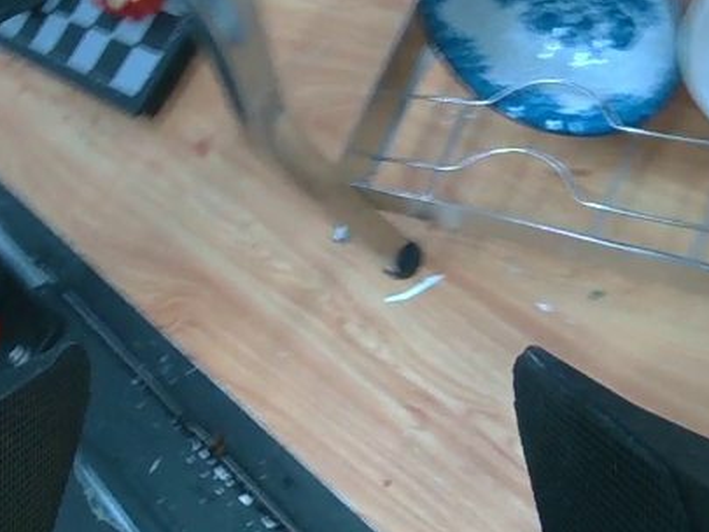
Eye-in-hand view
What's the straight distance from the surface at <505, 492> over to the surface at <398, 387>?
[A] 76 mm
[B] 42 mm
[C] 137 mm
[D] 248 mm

A

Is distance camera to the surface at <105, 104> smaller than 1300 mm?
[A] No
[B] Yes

B

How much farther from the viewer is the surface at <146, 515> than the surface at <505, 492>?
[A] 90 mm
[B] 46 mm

A

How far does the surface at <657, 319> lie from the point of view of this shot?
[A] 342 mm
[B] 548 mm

A

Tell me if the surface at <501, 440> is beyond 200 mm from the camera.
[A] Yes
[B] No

A

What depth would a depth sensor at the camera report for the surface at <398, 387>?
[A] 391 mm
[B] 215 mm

A

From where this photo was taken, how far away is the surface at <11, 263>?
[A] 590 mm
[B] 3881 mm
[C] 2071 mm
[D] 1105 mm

A

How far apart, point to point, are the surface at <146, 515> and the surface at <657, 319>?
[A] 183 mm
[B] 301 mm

B

